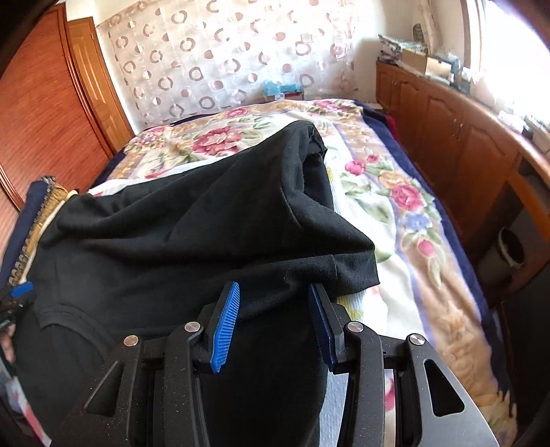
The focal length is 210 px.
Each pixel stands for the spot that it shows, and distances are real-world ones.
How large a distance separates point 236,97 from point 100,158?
1.22m

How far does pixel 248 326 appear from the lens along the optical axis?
0.14 metres

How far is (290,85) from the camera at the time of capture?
143.6 cm

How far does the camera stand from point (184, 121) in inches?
46.71

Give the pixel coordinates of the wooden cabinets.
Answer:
(447, 130)

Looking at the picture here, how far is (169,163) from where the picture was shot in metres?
0.88

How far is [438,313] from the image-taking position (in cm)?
31.6

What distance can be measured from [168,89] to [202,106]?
380mm

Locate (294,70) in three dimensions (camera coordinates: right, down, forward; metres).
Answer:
(0.170, -1.320, 1.363)

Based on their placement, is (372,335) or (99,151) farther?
(99,151)

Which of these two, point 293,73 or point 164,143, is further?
point 293,73

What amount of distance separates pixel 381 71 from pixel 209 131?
1.44m

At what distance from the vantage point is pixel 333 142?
2.572 feet

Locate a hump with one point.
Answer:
[213,206]

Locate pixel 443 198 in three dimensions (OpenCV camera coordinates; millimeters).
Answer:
(939, -194, 899)

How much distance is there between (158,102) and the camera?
1508mm

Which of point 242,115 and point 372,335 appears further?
point 242,115

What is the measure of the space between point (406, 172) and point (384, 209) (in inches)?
9.75

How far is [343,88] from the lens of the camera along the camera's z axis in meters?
1.44
